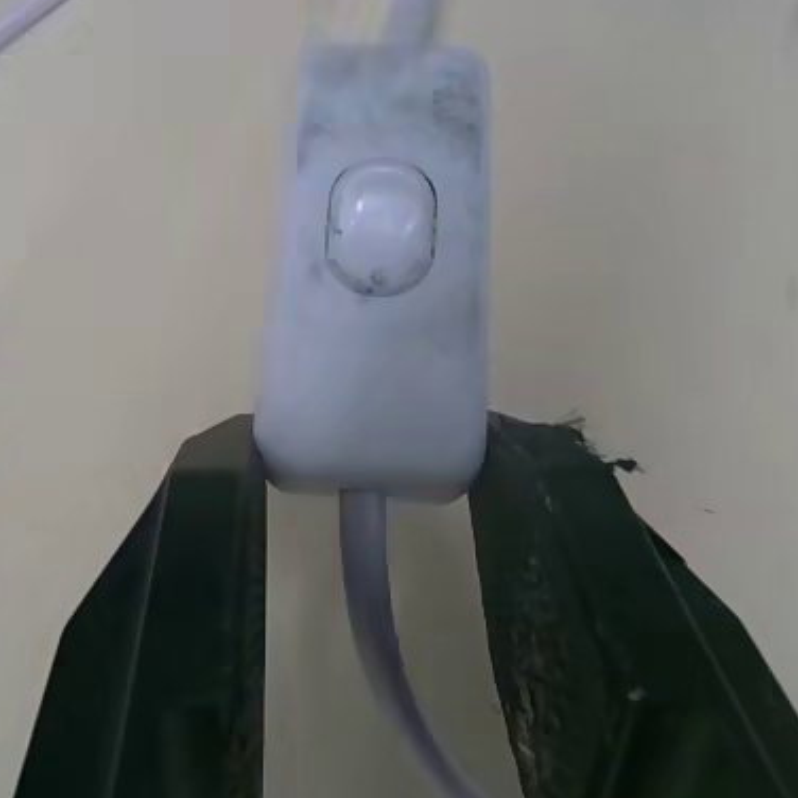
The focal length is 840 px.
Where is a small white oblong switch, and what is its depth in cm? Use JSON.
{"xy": [374, 268], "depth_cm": 8.5}
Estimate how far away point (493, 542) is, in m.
0.085
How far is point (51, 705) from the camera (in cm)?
6.1
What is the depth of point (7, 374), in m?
0.163
